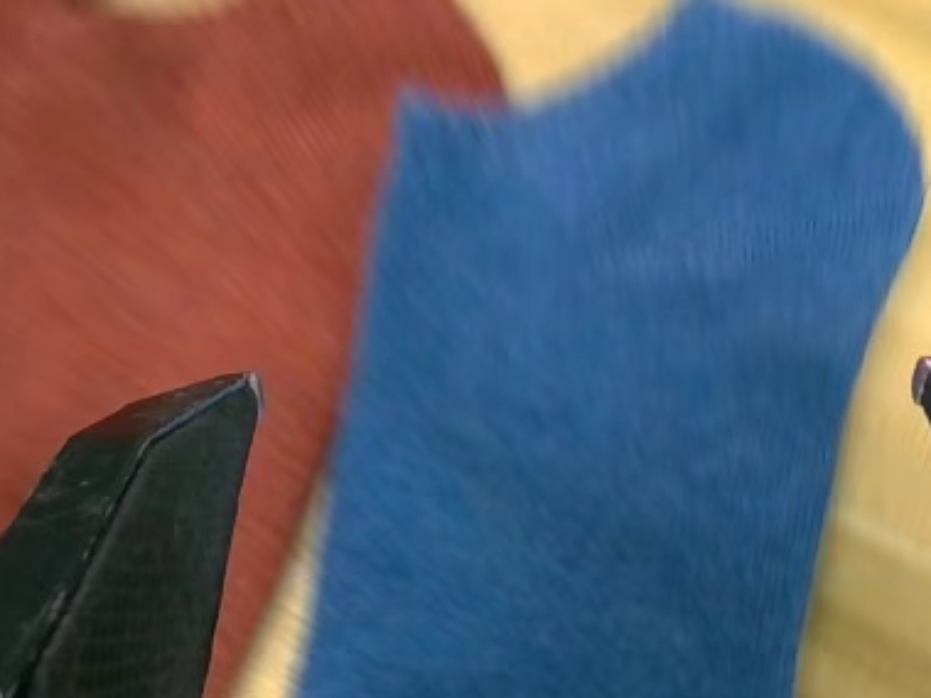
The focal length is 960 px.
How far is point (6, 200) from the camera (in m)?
0.172
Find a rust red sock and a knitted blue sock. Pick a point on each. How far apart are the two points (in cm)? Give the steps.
Rust red sock: at (183, 170), depth ≈ 17.4 cm
Knitted blue sock: at (625, 293), depth ≈ 16.9 cm
Offset across the image ≈ 8.3 cm
Depth offset = 17.4 − 16.9 = 0.5 cm
Total distance = √(offset across the image² + depth offset²) = √(8.3² + 0.5²) = 8.3 cm
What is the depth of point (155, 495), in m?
0.076
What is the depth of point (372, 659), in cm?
15.0
